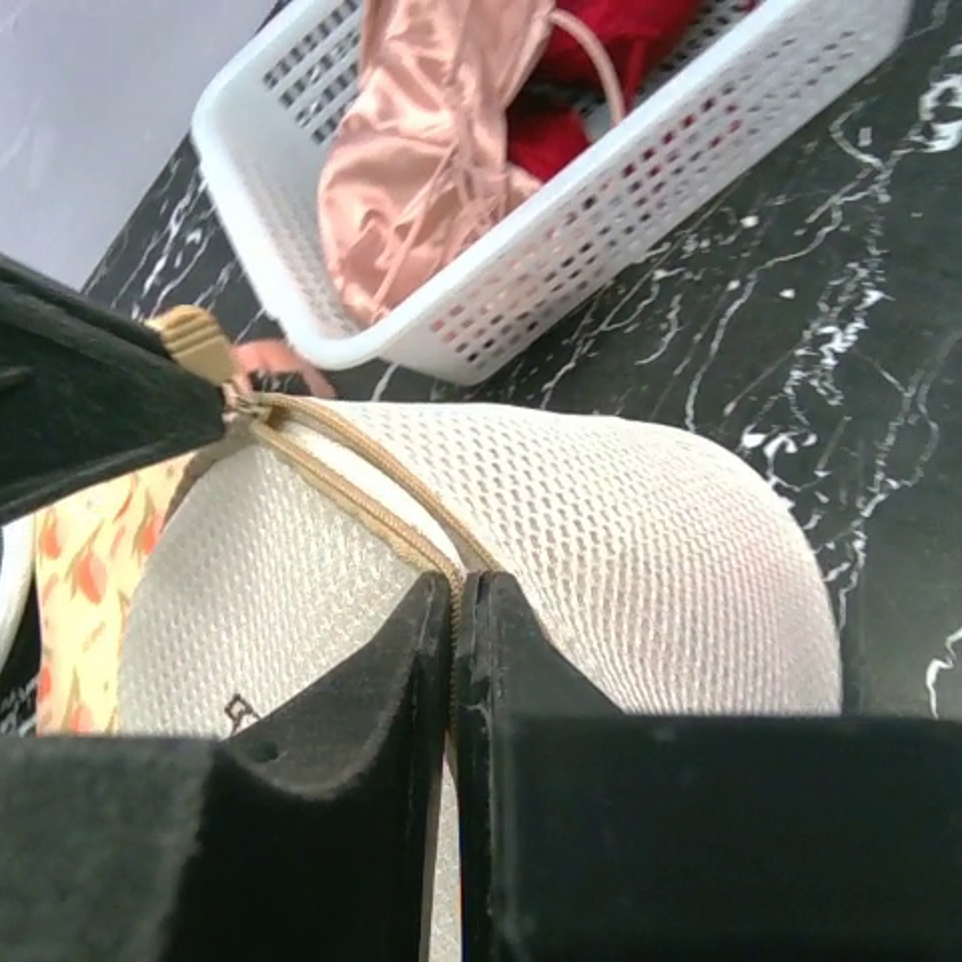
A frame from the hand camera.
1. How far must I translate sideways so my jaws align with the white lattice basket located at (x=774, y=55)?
123 millimetres right
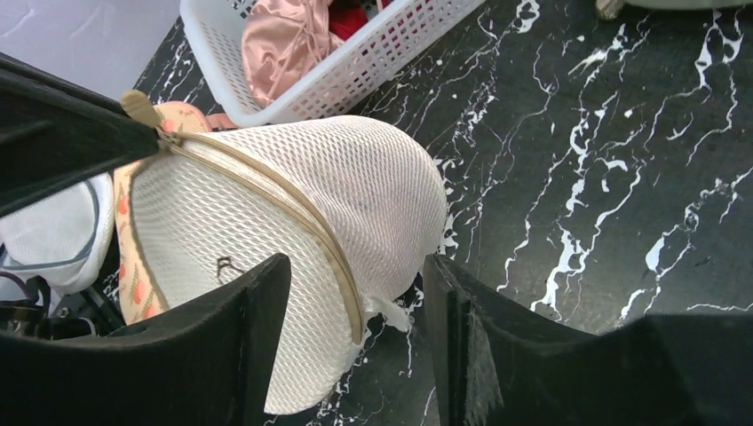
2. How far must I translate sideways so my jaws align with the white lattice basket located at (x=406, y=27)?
41 millimetres right
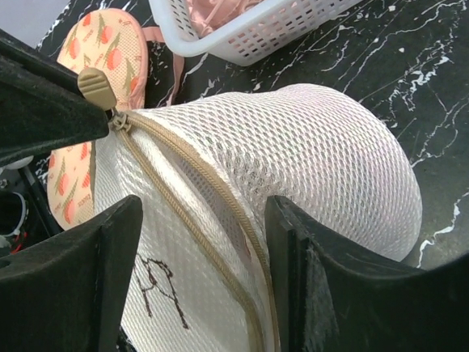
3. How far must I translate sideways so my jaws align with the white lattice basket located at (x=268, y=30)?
56 millimetres right
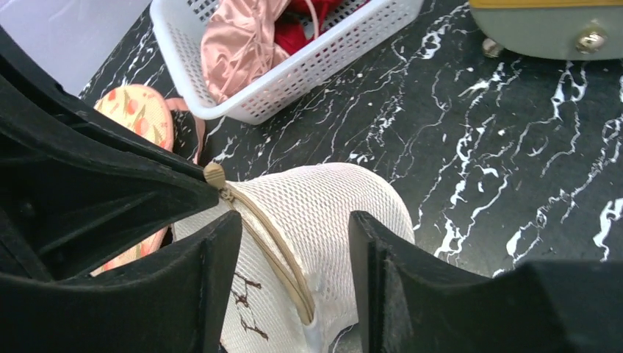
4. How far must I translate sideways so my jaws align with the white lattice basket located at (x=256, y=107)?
57 millimetres left
